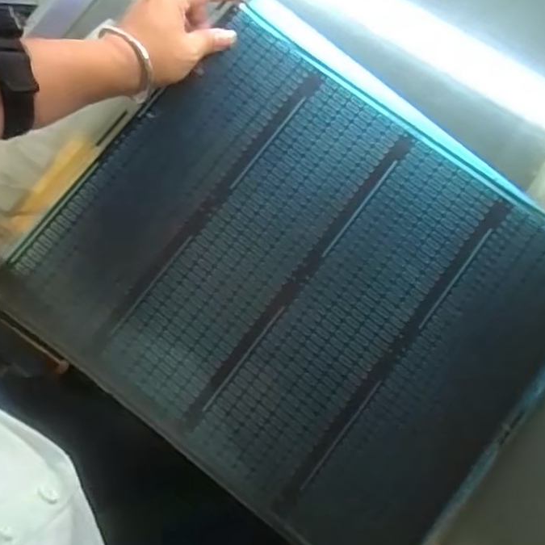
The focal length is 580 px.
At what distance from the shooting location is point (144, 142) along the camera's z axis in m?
0.531

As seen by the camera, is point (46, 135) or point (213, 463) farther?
point (46, 135)

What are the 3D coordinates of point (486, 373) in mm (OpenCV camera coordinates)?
(180, 85, 480)

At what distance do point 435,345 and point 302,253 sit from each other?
140 mm

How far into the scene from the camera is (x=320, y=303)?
0.505 m

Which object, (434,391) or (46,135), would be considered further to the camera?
(46,135)

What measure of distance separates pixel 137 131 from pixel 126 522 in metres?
0.588

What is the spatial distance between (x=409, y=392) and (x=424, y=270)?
0.345 feet

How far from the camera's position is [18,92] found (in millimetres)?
405

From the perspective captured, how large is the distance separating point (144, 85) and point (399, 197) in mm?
238

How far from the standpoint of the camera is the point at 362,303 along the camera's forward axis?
0.503 metres

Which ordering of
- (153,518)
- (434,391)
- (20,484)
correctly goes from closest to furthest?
(20,484)
(434,391)
(153,518)

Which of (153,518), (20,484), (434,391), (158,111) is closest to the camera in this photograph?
(20,484)

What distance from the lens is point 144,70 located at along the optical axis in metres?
0.473

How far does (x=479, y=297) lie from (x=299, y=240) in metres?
0.164

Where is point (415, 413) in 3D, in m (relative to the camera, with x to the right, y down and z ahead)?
(0.119, 0.118, 0.481)

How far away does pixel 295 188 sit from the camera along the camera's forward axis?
526mm

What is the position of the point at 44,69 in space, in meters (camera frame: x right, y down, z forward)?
(-0.161, -0.143, 0.425)

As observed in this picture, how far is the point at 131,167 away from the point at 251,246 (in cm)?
12.8

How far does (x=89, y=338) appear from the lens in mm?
514

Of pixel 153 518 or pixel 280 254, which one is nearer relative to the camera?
pixel 280 254

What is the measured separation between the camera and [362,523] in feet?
1.554

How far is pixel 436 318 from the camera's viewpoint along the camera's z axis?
1.616 feet
